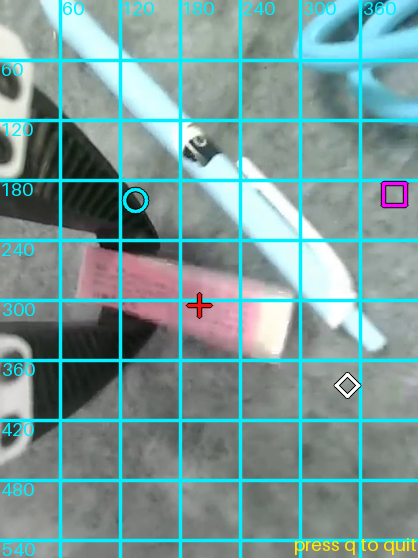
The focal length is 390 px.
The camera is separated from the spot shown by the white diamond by 103 millimeters.
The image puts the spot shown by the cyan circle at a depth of 111 millimeters.
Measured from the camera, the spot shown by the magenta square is 99 millimeters away.
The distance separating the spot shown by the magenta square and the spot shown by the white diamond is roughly 50 millimeters.
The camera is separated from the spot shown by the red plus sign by 102 millimeters.
